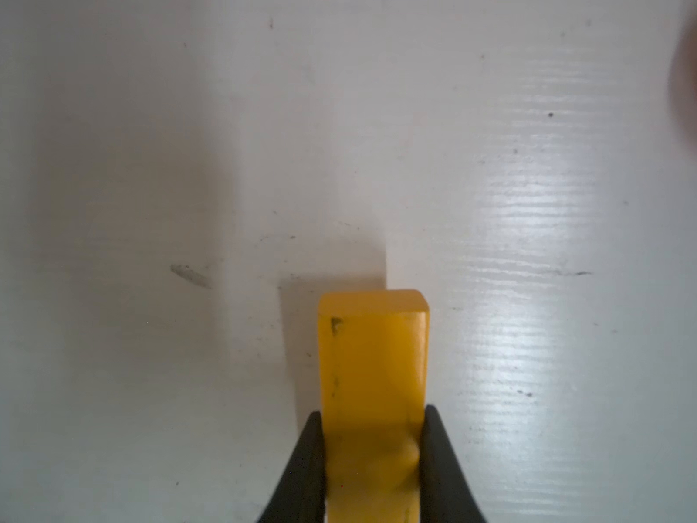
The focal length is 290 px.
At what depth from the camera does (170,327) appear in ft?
0.384

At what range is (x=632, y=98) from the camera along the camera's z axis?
89 millimetres

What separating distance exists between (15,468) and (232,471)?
0.091 metres

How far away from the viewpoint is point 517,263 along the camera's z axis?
0.102 m

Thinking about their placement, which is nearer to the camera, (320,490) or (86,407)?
(320,490)

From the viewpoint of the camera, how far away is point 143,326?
11.8 centimetres

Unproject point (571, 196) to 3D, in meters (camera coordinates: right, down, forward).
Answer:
(0.076, -0.021, 0.096)

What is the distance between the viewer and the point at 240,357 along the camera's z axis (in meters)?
0.117

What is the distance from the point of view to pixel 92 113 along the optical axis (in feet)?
0.346

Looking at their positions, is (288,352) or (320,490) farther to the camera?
(288,352)

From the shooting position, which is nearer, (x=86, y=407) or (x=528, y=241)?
(x=528, y=241)

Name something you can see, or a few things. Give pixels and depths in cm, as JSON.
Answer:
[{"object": "amber block", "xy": [373, 358], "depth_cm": 7.8}]

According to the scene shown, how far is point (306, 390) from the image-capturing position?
0.383 feet

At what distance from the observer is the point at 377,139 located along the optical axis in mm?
100

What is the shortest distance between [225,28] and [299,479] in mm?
124

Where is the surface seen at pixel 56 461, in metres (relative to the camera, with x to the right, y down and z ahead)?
(-0.121, 0.078, 0.130)

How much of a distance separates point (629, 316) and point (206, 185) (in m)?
0.158
